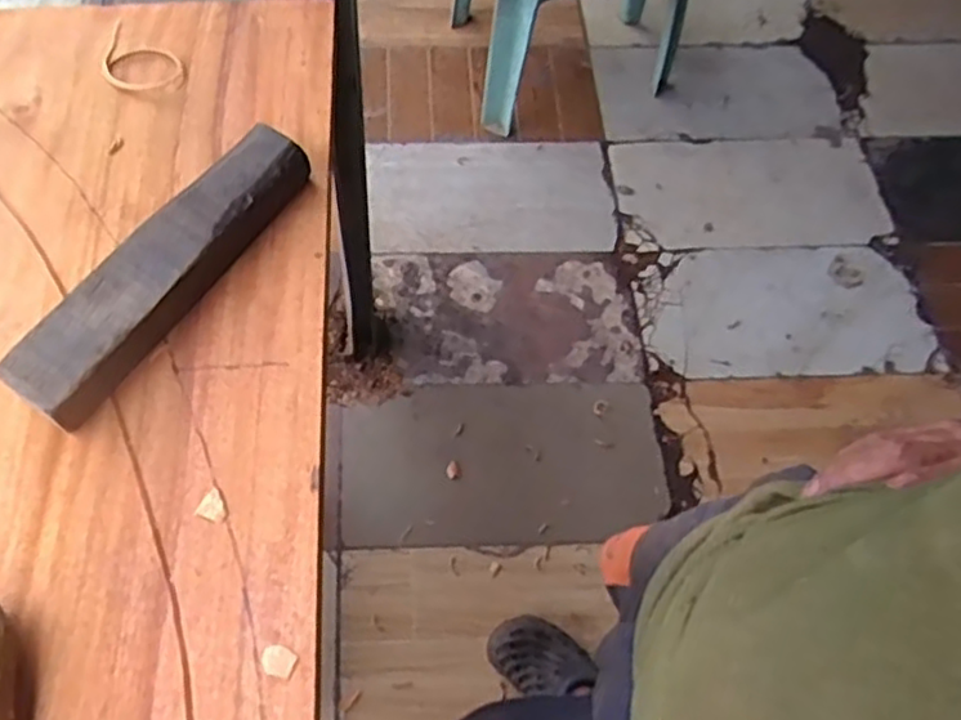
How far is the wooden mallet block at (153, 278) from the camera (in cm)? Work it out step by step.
Endpoints: (293, 140), (29, 404)
Physical span ~ 27.0 cm
Span in the image = sqrt((293 - 29)**2 + (404 - 140)**2) = 373 px
Focal length ~ 790 px
Depth = focal length * physical span / span in the image = 790 * 27.0 / 373 = 57.2 cm
